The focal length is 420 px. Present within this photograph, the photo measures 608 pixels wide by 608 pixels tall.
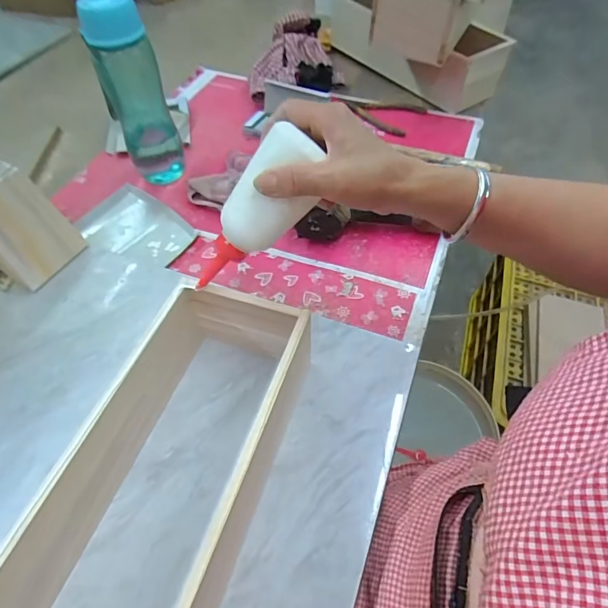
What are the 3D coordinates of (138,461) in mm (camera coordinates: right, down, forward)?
(-148, 141, 375)

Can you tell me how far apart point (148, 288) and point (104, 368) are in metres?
0.105

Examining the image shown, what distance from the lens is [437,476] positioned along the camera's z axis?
1.266ft

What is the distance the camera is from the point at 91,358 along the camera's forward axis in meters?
0.440

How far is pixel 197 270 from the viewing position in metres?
0.533

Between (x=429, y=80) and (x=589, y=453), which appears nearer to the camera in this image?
(x=589, y=453)

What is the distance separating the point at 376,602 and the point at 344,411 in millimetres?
150

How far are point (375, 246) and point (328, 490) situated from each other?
0.311 m

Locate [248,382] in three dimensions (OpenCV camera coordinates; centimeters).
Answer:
(-5.5, 7.7, 41.7)

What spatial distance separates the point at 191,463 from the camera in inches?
14.69

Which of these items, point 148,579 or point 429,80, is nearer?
point 148,579

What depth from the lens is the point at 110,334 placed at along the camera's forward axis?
454 mm

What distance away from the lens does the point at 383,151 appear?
12.53 inches

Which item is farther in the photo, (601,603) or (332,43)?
(332,43)

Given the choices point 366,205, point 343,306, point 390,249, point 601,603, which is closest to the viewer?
point 601,603

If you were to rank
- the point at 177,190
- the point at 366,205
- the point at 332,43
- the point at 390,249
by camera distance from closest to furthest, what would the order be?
1. the point at 366,205
2. the point at 390,249
3. the point at 177,190
4. the point at 332,43

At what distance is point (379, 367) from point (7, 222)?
0.435 m

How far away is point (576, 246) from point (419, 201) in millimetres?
126

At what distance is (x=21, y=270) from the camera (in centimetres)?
47.9

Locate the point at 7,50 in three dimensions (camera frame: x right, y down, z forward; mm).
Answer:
(-624, -533, 886)

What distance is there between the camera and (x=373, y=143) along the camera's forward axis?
1.040 feet

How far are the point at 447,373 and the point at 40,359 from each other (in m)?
0.655

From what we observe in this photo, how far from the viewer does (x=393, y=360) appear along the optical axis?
43.6 cm
